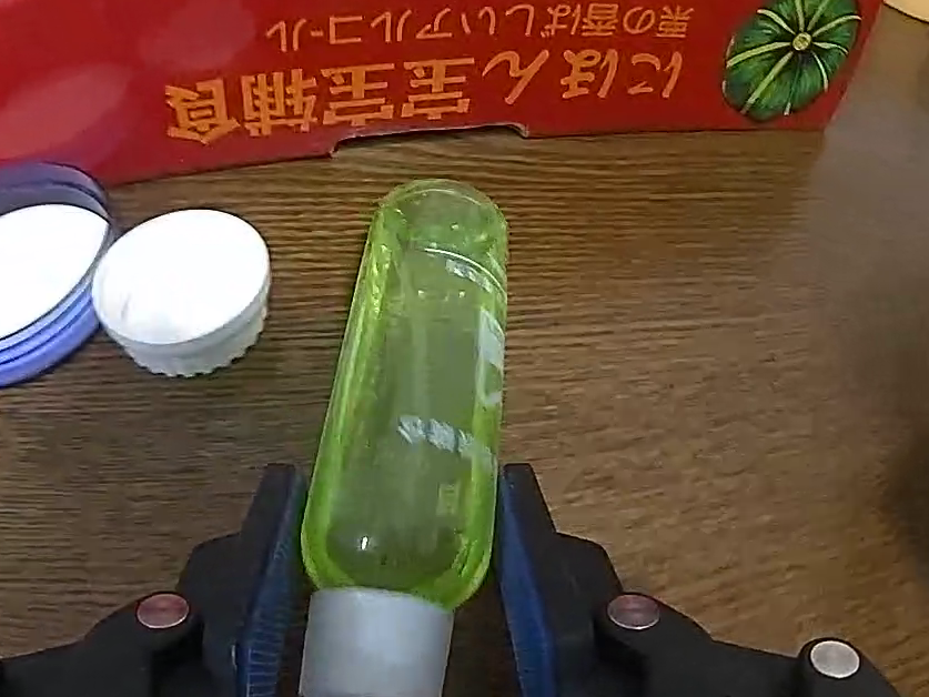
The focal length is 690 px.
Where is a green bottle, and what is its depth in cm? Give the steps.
Pixel: (397, 524)
Opposite edges: (306, 511), (492, 529)
Apparent size = sqrt((492 - 306)**2 + (529 - 511)**2) = 187 px
Actual size ~ 2.9 cm
Depth = focal length * actual size / apparent size = 690 * 2.9 / 187 = 10.7 cm
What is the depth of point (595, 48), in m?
0.180
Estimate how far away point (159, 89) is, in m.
0.165
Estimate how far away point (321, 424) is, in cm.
14.1
